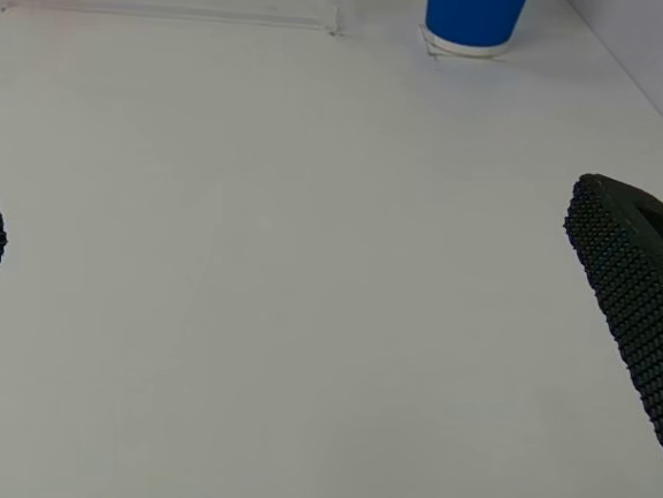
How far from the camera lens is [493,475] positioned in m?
0.261

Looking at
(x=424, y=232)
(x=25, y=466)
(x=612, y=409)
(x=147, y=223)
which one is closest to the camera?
(x=25, y=466)

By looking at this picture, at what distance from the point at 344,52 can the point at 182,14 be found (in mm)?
118

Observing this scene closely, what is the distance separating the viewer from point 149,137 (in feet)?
1.283

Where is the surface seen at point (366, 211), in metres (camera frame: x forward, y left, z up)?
(0.367, -0.015, 0.018)

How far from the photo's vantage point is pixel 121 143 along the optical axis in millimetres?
381

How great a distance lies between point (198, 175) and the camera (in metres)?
0.369

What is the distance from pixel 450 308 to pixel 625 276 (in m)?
0.212

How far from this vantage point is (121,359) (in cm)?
27.3

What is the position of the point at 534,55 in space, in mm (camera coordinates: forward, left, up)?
(538, -137, 133)

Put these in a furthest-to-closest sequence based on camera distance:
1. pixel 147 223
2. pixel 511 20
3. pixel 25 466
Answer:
pixel 511 20 > pixel 147 223 > pixel 25 466

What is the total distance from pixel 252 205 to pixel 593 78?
28.0 cm

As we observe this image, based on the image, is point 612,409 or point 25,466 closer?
point 25,466

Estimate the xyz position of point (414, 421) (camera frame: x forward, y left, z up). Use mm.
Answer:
(273, -28, -61)

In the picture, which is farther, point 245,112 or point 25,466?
point 245,112

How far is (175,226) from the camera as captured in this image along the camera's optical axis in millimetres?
336

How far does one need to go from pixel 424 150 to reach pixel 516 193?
0.054 metres

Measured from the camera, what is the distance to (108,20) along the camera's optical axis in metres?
0.495

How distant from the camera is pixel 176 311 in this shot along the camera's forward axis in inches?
11.66

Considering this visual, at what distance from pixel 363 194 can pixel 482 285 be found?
77 millimetres

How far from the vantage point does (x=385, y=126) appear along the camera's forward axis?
0.433m

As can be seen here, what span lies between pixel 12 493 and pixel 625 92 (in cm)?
44.2
